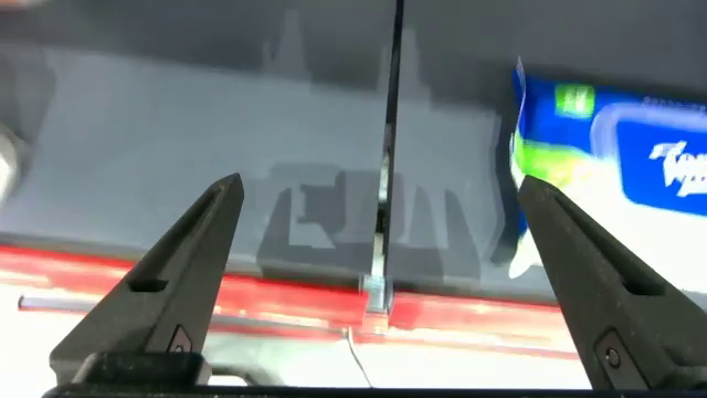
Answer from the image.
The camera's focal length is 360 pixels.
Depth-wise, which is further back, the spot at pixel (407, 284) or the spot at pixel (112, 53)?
My answer is the spot at pixel (112, 53).
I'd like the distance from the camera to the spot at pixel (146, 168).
Somewhere near 0.237 metres.
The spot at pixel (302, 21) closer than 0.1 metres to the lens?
no
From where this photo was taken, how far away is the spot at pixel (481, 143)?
Roughly 0.257 metres from the viewpoint.
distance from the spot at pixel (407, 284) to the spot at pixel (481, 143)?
Around 0.114 metres, point to point.
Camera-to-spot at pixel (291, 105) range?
I'd estimate 0.258 metres.
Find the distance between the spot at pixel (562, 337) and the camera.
Estimated at 0.238 metres.
